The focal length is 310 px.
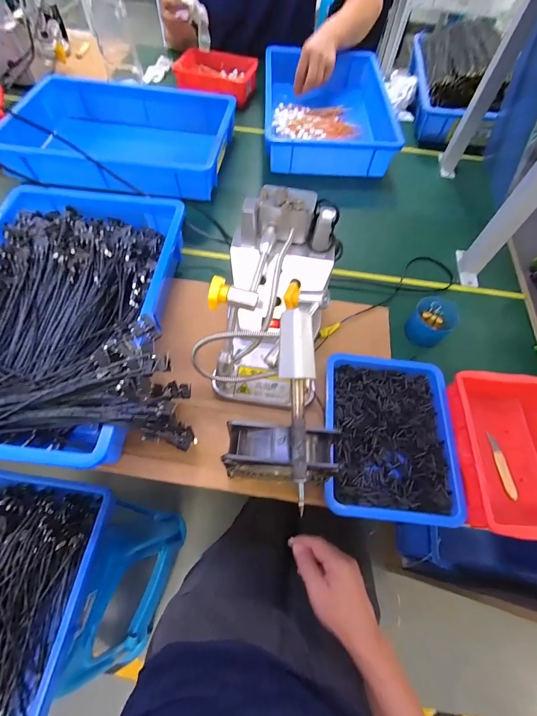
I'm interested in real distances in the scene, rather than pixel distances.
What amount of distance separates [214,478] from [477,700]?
5.138ft

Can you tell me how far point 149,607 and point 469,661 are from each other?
1212mm

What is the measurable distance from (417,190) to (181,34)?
74.5 centimetres

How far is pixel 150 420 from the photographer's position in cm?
36.0

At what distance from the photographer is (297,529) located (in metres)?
0.655

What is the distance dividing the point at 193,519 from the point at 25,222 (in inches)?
36.57

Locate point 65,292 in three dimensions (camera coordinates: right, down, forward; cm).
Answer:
(-30.7, -9.9, 47.5)

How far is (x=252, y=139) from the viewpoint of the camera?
74.5 cm

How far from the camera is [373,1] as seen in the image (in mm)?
804

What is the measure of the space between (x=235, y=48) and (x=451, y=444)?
122.6cm

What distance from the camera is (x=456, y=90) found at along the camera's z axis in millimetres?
792

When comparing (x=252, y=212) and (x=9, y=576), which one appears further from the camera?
(x=9, y=576)

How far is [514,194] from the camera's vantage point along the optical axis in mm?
480

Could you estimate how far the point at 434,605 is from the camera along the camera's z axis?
124.4cm

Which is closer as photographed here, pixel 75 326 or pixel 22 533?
pixel 75 326

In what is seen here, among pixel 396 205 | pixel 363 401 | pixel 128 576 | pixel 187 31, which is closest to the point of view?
pixel 363 401

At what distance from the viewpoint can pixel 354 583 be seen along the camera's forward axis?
0.403m

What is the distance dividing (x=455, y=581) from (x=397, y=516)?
0.460 metres

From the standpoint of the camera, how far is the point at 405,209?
0.729 m

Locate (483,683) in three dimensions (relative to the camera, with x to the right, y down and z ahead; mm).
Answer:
(777, 1177, 1138)

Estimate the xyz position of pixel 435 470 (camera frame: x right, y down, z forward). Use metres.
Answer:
(0.216, 0.145, 0.407)

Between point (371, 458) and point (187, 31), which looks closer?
point (371, 458)

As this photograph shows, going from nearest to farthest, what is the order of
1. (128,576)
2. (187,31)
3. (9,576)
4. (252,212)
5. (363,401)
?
(252,212)
(363,401)
(9,576)
(187,31)
(128,576)
